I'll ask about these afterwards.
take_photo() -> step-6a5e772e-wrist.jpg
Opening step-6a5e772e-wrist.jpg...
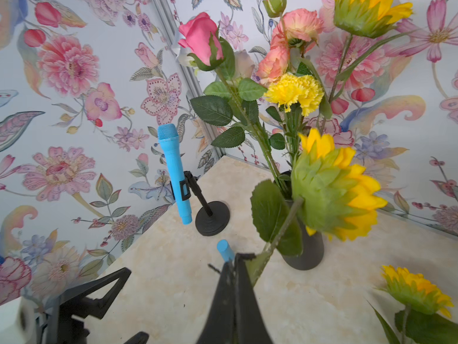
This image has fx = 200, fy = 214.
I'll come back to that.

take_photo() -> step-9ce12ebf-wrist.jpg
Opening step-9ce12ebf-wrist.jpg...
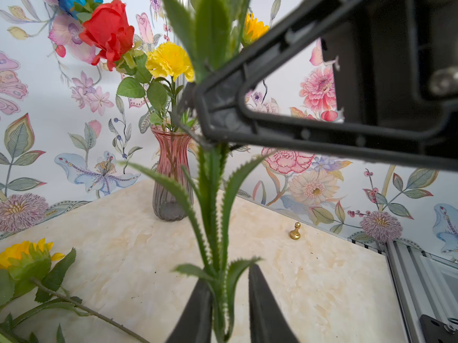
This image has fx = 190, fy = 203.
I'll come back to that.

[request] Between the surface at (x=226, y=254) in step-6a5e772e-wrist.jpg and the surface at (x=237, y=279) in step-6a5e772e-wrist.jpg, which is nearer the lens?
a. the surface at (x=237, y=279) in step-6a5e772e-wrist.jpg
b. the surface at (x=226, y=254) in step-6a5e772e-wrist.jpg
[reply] a
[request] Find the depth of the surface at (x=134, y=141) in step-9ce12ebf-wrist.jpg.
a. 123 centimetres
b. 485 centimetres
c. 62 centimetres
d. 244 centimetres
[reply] c
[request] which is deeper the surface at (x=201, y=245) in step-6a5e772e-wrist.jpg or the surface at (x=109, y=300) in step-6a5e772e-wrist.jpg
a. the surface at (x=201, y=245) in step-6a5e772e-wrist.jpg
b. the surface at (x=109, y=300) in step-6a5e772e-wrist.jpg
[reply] a
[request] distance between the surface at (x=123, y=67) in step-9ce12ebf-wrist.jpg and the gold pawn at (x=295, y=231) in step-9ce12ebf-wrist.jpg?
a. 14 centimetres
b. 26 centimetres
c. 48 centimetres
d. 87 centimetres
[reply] c
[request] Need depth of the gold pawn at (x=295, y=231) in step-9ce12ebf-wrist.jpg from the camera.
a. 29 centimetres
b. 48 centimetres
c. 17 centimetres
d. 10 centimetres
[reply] b
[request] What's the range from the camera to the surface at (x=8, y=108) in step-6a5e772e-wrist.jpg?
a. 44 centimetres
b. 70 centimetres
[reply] a
